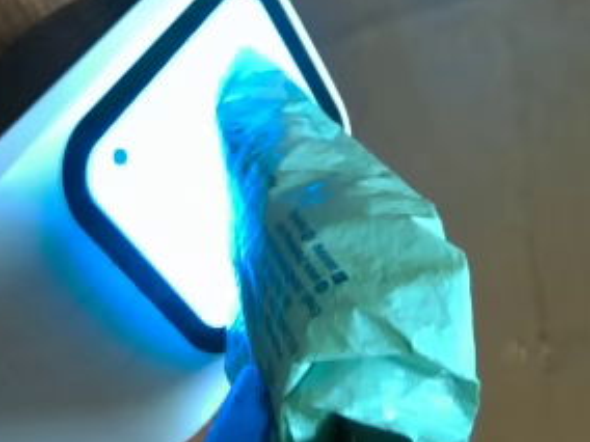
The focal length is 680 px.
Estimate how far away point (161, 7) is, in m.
0.15
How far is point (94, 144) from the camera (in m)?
0.14
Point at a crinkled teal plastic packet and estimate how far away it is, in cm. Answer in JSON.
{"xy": [356, 326], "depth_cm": 8.4}
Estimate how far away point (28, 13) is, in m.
0.23
